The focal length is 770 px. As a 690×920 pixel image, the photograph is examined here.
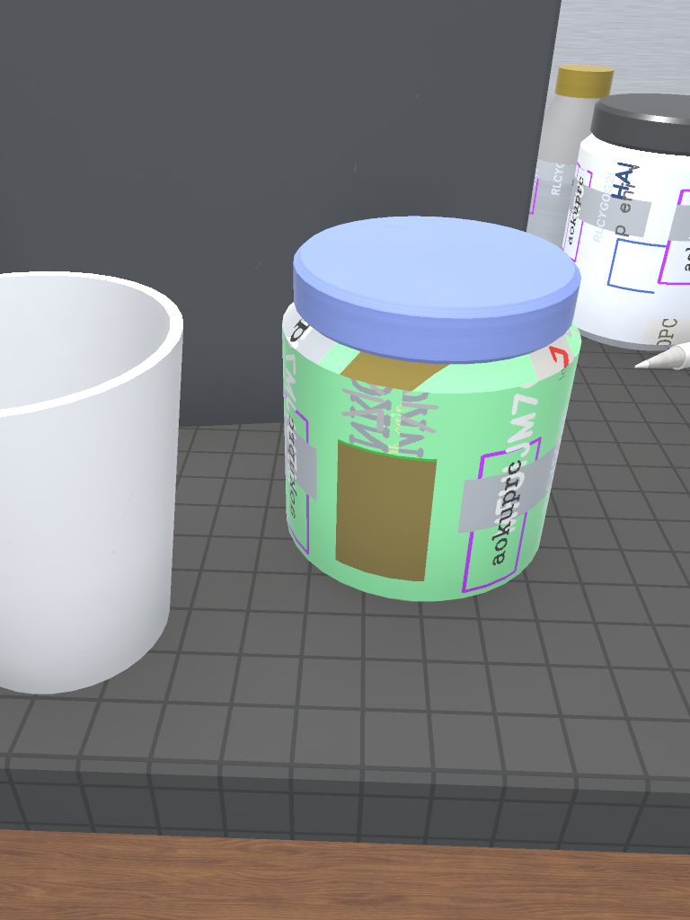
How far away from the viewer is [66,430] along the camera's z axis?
0.502ft

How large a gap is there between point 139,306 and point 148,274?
0.277ft

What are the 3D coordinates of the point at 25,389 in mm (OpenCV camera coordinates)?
(-90, -20, 218)

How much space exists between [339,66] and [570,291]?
11.7 centimetres

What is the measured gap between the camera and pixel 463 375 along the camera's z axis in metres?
0.189

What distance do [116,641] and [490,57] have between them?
216mm

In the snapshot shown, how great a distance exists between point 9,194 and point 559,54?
68.6cm

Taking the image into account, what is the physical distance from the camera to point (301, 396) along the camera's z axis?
0.211 m

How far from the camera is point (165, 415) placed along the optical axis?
0.582 ft

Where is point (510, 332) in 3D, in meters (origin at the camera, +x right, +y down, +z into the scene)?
(0.040, -0.031, 0.186)

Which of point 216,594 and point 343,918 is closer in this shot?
point 216,594

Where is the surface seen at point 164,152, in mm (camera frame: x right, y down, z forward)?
(-60, -103, 258)

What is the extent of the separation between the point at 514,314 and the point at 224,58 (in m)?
0.136

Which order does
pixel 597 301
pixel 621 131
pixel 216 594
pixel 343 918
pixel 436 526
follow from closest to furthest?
pixel 436 526, pixel 216 594, pixel 621 131, pixel 597 301, pixel 343 918

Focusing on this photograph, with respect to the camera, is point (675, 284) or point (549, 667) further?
point (675, 284)

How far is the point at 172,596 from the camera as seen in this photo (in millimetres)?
234

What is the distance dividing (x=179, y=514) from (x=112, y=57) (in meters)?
0.147

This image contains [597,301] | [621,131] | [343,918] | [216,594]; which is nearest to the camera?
[216,594]

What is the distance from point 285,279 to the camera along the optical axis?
28.7 cm

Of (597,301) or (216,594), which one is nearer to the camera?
(216,594)

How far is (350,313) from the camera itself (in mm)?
188

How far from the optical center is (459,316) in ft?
0.594

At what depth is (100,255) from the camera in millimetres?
274
